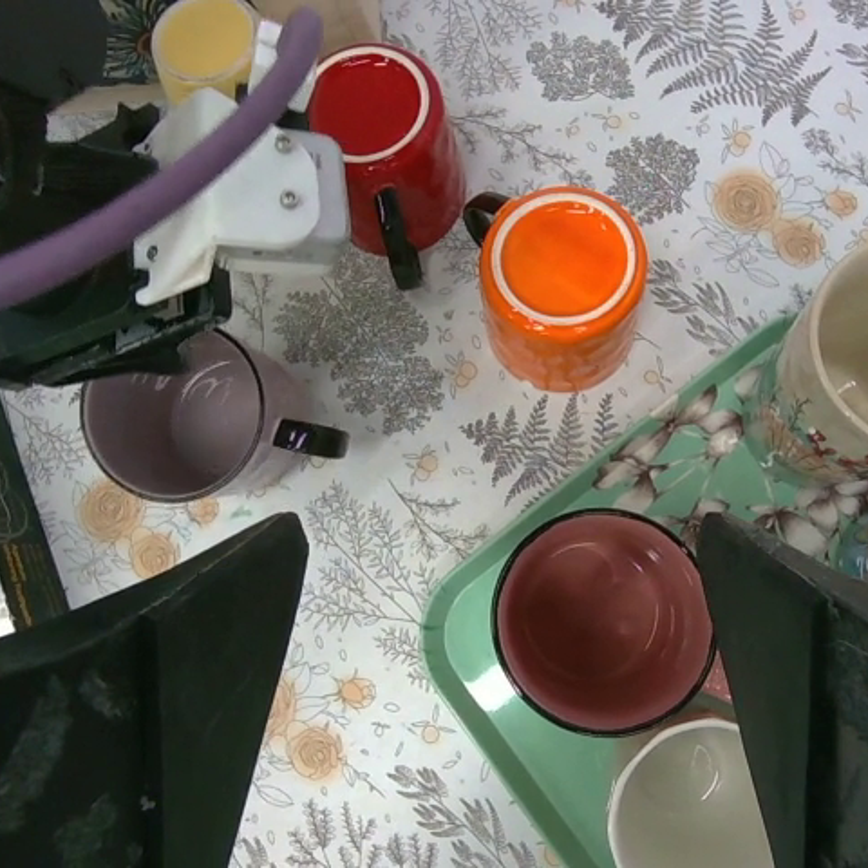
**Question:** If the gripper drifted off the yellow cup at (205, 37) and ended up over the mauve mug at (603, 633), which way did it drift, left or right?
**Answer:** right

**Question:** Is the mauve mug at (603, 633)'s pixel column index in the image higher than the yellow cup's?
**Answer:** yes

